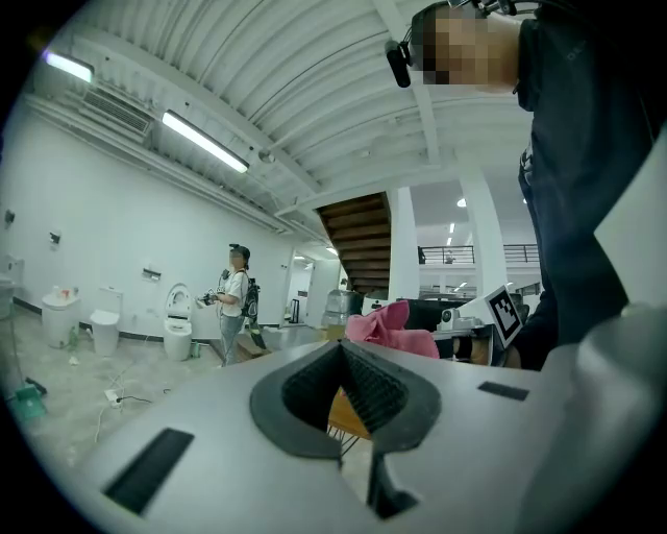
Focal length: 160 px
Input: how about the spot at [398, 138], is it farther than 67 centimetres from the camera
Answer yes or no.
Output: Yes
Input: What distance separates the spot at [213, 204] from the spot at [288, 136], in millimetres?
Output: 2100 millimetres
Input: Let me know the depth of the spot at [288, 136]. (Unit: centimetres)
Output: 137.0 centimetres
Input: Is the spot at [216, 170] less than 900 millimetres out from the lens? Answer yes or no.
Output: No
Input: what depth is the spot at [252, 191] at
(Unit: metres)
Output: 2.729 metres
